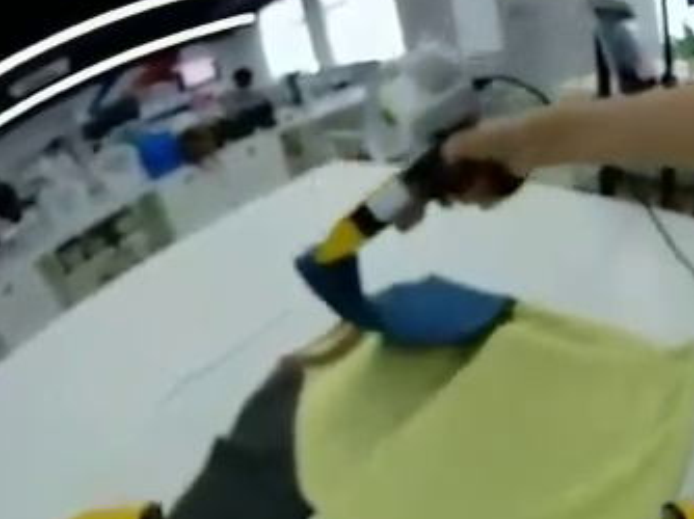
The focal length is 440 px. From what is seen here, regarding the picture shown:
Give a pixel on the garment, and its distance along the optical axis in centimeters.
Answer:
(508, 470), 31.0 centimeters

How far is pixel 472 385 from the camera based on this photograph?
0.41 m

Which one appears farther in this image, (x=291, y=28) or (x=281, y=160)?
(x=291, y=28)

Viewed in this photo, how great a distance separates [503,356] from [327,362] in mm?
200

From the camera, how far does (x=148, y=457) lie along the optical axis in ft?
1.44

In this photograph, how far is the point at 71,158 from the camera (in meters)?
4.68

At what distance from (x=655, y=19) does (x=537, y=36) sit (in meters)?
1.33

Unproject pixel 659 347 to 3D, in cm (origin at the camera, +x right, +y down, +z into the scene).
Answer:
(32.0, 8.2, 36.4)

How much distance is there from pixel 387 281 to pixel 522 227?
0.25 metres

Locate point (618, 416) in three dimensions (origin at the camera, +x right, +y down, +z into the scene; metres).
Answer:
(0.236, 0.133, 0.315)

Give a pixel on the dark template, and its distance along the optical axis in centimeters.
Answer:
(227,501), 36.0 centimeters

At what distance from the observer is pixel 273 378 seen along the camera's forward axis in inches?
19.67

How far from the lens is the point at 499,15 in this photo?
4.17 meters

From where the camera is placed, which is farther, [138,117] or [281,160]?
[138,117]

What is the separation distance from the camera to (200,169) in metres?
2.33

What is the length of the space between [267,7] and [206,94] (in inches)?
57.01

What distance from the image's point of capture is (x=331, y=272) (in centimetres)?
37.9

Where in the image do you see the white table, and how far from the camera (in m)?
(40, 439), 0.523 m

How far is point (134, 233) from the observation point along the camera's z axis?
418.4cm

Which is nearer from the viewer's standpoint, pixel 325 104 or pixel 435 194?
pixel 435 194
